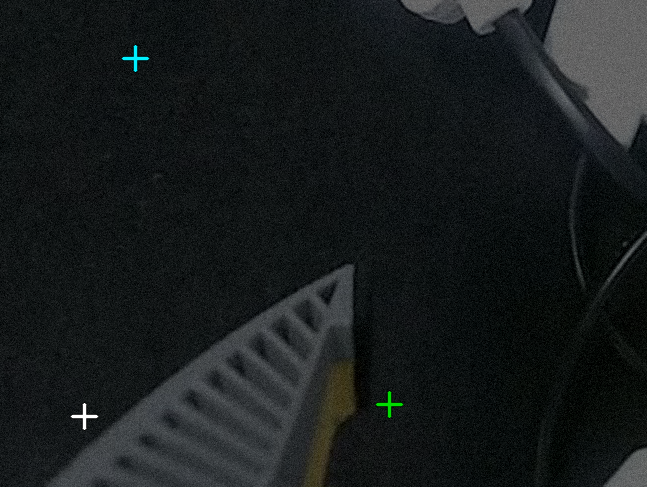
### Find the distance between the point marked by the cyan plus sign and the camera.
Roughly 0.17 m from the viewpoint.

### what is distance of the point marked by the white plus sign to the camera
I'd say 0.17 m.

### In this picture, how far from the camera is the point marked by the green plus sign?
About 0.16 m.

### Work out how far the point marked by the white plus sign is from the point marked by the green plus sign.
Looks like 0.05 m.

